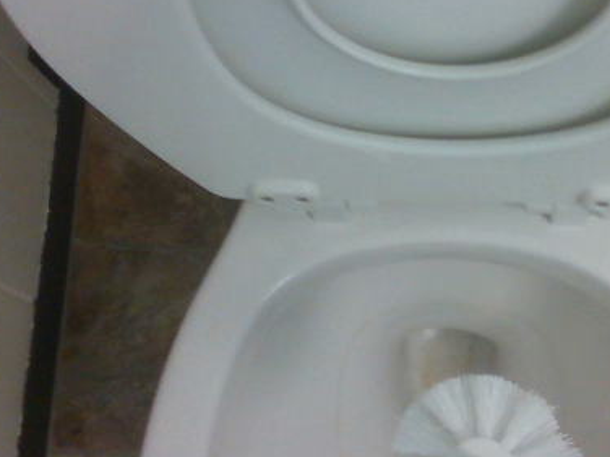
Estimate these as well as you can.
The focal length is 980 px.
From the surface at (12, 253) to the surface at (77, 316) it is 122 millimeters.
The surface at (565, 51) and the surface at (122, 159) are 596 millimeters apart.
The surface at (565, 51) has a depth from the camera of 415 millimeters.
